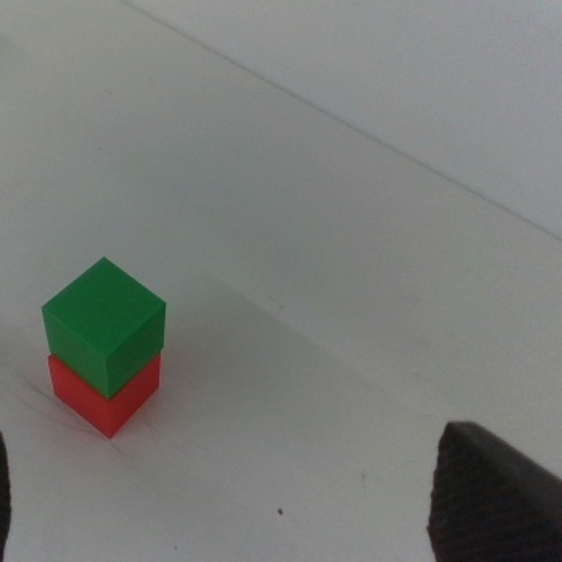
Would you say the green cube is less than 600 millimeters from the gripper's fingertips? Write 1 for yes and 0 for no.
=> 1
